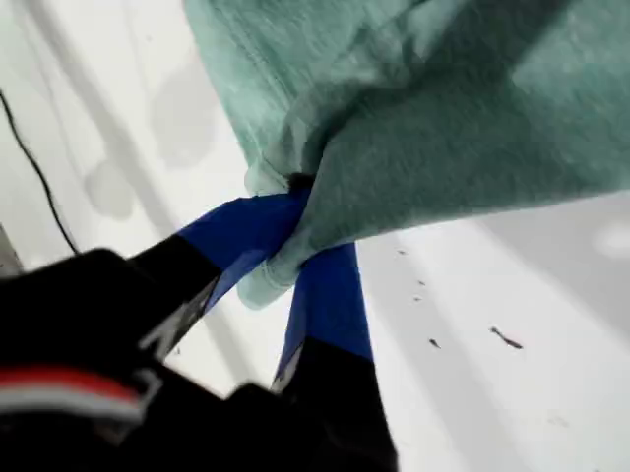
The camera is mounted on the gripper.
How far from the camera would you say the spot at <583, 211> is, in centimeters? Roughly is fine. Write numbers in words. Fourteen centimetres
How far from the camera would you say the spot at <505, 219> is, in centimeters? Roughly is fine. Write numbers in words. Fifteen centimetres
